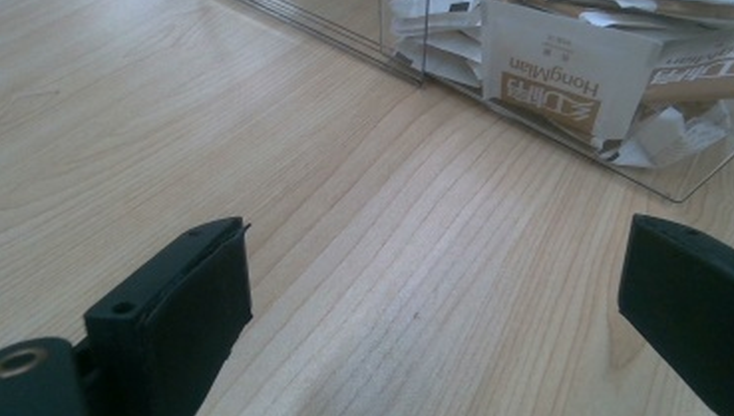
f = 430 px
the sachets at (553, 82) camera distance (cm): 17.4
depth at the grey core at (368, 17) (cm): not in the image
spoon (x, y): can't see any spoon
